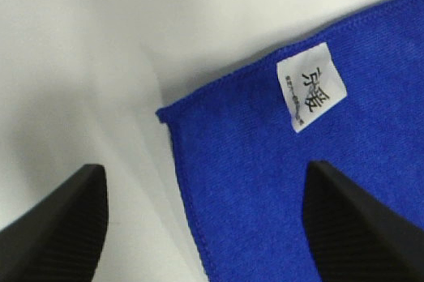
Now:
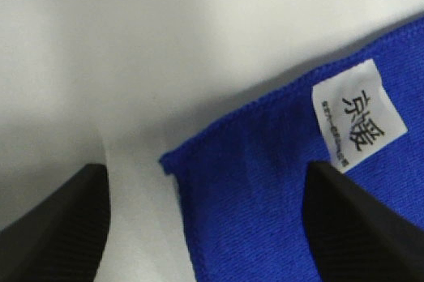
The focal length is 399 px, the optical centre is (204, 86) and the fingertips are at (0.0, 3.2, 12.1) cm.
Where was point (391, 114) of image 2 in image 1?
[339, 85]
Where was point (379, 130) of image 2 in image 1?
[325, 95]
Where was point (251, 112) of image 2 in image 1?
[228, 82]
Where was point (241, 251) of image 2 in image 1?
[222, 195]
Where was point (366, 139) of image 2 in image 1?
[316, 103]
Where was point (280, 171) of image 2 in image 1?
[253, 132]
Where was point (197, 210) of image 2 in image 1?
[186, 158]
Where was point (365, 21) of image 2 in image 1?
[320, 12]
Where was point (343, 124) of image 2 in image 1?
[302, 93]
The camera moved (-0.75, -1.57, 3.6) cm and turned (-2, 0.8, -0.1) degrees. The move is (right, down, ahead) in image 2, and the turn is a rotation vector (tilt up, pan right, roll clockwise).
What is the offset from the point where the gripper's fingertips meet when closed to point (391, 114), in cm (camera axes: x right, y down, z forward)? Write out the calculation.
Same point in image 1: (339, 85)
Lens distortion: small
With the camera's turn undone = (339, 85) rotated by (2, -0.8, 0.1) degrees = (333, 71)
Parallax in x = 333 - 391 = -58 px
Pixels from centre = 333 - 204 = 129 px
Depth = (focal length * move right - pixels from centre * move ahead) / parallax = (399 * (-0.75) - 129 * 3.6) / (-58) = (-299.25 - 464.4) / (-58) = -763.65 / (-58) = 13.2 cm
Right of the camera = (x - centre x) * depth / focal length = (391 - 204) * 13.2 / 399 = 6.2 cm
Down from the camera = (y - centre y) * depth / focal length = (114 - 86) * 13.2 / 399 = 0.9 cm
Offset = (right, down, depth) - fingertips = (6.2, 0.9, 13.2) - (0.0, 3.2, 12.1) = (6.2, -2.3, 1.1) cm
If I closed now, would that point be between the fingertips? no
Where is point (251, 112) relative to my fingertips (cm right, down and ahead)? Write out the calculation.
Same point in image 1: (228, 82)
Lens distortion: small
With the camera's turn undone = (228, 82) rotated by (2, -0.8, 0.1) degrees = (222, 68)
Parallax in y = 68 - 112 = -44 px
Pixels from centre = 68 - 86 = -18 px
Depth = (focal length * move down - pixels from centre * move ahead) / parallax = (399 * (-1.57) - (-18) * 3.6) / (-44) = (-626.43 - (-64.8)) / (-44) = -561.63 / (-44) = 12.8 cm
Right of the camera = (x - centre x) * depth / focal length = (251 - 204) * 12.8 / 399 = 1.5 cm
Down from the camera = (y - centre y) * depth / focal length = (112 - 86) * 12.8 / 399 = 0.8 cm
Offset = (right, down, depth) - fingertips = (1.5, 0.8, 12.8) - (0.0, 3.2, 12.1) = (1.5, -2.4, 0.7) cm
If I closed now, would that point be between the fingertips? no
